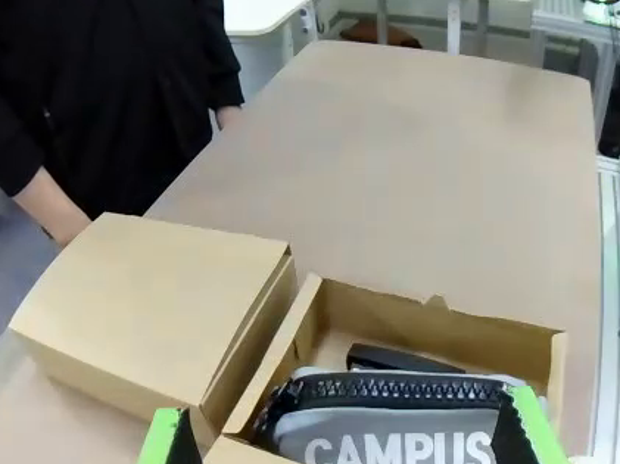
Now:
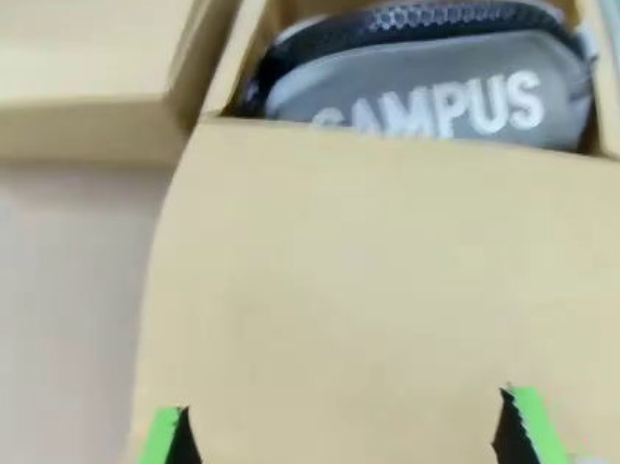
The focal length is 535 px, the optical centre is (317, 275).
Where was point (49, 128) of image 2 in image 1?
[110, 387]
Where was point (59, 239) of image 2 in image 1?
out of view
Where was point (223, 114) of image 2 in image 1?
[238, 435]
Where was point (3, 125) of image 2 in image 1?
[75, 370]
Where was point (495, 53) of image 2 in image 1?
[461, 417]
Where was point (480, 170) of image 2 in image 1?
out of view
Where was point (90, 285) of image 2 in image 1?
out of view
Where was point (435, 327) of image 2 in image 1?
out of view
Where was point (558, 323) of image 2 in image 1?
out of view
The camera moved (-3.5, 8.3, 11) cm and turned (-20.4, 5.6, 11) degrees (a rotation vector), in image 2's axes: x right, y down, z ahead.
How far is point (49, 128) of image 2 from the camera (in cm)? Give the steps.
In image 1: (110, 387)
Lens distortion: too large to triangulate
Depth by eye: about 33.8 cm
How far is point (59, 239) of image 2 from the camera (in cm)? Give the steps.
In image 1: out of view, so can't triangulate
Depth by eye: about 37.0 cm
